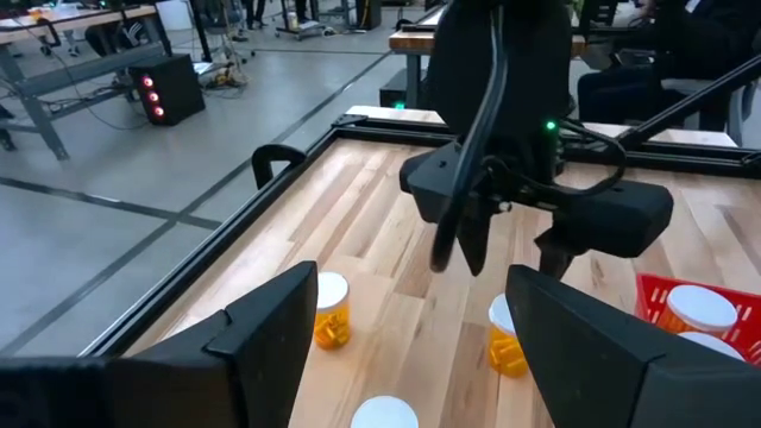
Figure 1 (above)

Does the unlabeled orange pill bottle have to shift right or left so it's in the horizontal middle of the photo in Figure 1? left
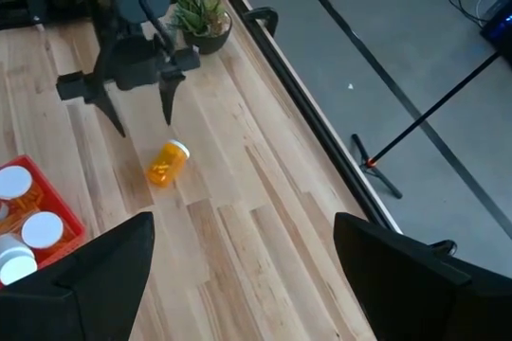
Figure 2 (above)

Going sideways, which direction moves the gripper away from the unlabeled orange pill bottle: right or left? right
